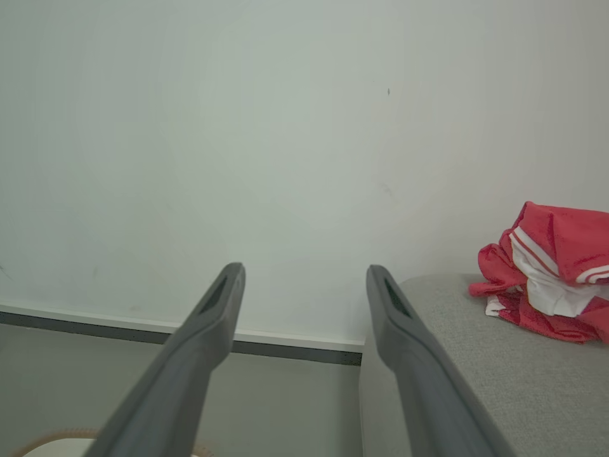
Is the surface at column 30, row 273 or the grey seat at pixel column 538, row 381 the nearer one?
the grey seat at pixel column 538, row 381

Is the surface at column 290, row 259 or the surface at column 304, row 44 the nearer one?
the surface at column 304, row 44

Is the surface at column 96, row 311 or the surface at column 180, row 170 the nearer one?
the surface at column 180, row 170

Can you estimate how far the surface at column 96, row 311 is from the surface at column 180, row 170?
around 45.4 centimetres

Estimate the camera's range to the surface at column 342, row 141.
around 55.0 centimetres

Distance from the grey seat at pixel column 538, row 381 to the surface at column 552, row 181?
around 41.4 centimetres

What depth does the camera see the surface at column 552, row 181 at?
around 53.0 centimetres

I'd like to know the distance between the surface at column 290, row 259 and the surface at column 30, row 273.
around 65.0 centimetres

